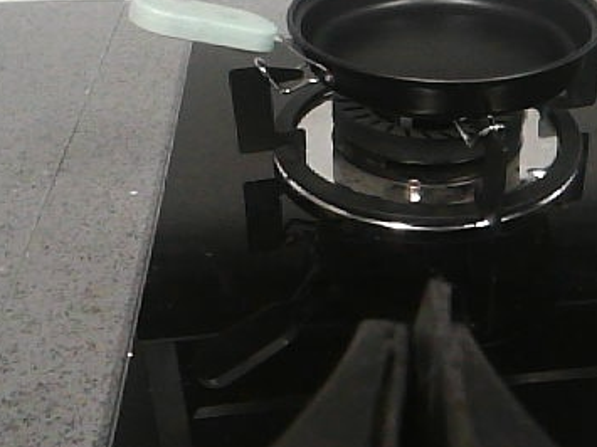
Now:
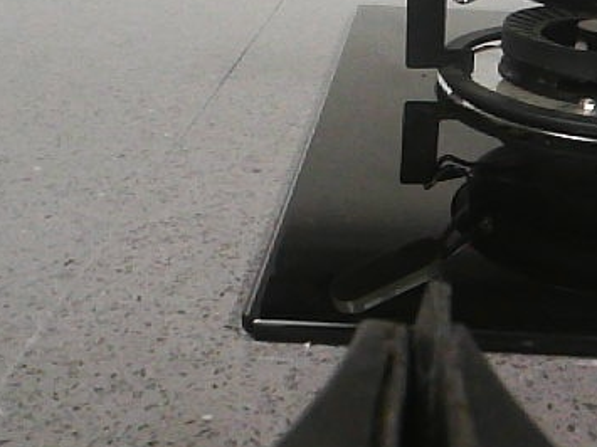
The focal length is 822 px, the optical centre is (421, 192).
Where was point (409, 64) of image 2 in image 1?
[243, 151]
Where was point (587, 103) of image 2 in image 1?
[413, 185]
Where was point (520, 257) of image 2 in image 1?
hidden
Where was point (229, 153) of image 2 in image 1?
[67, 289]
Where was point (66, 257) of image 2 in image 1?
out of view
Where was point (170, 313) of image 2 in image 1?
out of view
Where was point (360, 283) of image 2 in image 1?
out of view
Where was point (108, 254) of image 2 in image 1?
out of view
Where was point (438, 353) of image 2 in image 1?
on the gripper
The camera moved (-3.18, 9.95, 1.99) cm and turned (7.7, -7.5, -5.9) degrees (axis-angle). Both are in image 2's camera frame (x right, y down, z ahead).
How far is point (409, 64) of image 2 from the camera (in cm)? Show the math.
In image 1: (243, 151)
Lens distortion: small
Corrected for the turn = (243, 151) rotated by (-7.7, 7.5, 5.9) degrees = (352, 249)
Parallax in y = 249 - 64 = 185 px
Pixels from centre = 249 - 192 = 57 px
Depth = (focal length * move down - pixels from centre * move ahead) / parallax = (822 * 9.95 - 57 * 1.99) / 185 = (8178.9 - 113.43) / 185 = 8065.47 / 185 = 43.6 cm
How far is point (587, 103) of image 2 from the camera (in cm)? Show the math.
In image 1: (413, 185)
Lens distortion: small
Corrected for the turn = (413, 185) rotated by (-7.7, 7.5, 5.9) degrees = (516, 301)
Parallax in y = 301 - 103 = 198 px
Pixels from centre = 301 - 192 = 109 px
Depth = (focal length * move down - pixels from centre * move ahead) / parallax = (822 * 9.95 - 109 * 1.99) / 198 = (8178.9 - 216.91) / 198 = 7961.99 / 198 = 40.2 cm
